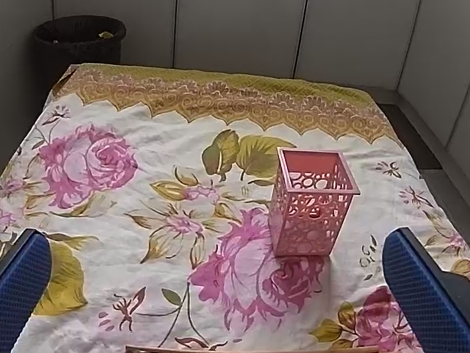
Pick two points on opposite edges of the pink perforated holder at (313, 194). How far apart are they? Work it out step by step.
Actual span: about 11.9 cm
Edges: (310, 254), (317, 150)
Span in the image = sqrt((317 - 310)^2 + (254 - 150)^2) = 104 px
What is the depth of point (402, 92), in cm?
137.5
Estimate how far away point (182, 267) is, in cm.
41.6
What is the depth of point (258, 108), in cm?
71.1
